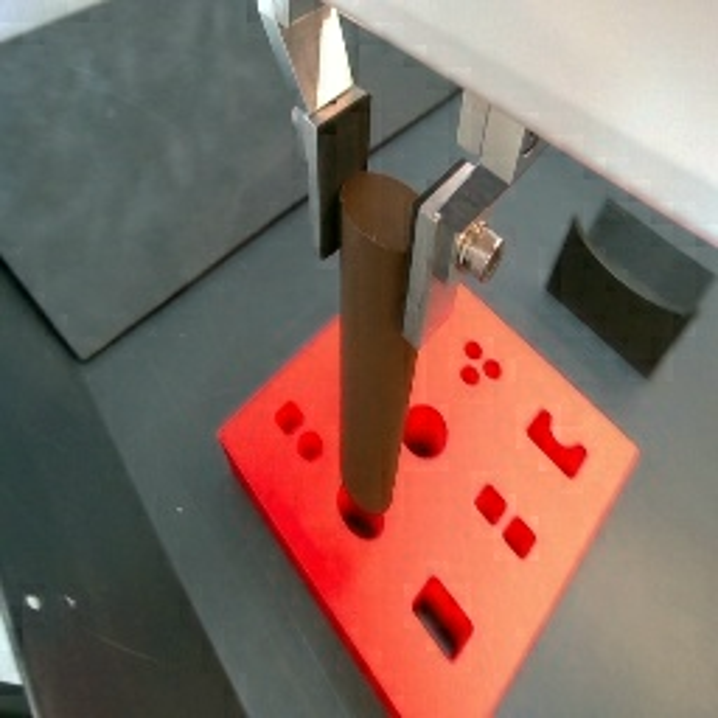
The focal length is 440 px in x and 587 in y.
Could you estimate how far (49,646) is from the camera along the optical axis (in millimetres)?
196

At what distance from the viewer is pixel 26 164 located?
0.380m

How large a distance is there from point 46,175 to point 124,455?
0.658 ft

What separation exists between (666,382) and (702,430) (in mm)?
42

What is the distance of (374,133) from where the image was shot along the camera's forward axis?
553 millimetres

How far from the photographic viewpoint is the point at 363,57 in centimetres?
51.7

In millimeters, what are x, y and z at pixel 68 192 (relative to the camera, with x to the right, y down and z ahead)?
(-257, -117, 397)

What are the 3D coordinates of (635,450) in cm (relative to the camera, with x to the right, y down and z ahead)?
(21.7, 5.0, 33.1)

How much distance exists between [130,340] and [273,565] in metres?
0.228

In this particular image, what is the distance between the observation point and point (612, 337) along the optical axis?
16.85 inches

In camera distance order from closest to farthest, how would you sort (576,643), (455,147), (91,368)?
(576,643) < (91,368) < (455,147)

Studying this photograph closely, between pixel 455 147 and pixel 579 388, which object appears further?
pixel 455 147

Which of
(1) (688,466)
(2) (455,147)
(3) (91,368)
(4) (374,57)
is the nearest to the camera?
(1) (688,466)

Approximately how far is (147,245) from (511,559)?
0.390 meters

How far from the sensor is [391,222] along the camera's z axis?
0.136 m

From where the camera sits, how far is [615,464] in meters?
0.326

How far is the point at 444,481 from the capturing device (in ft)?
1.048

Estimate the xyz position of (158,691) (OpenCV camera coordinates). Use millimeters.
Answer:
(-105, 135, 237)

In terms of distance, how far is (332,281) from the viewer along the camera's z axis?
18.45 inches

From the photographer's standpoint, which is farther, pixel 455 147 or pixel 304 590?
pixel 455 147

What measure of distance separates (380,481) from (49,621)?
6.47 inches

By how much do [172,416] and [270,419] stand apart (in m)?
0.115

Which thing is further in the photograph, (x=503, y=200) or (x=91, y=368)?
(x=503, y=200)
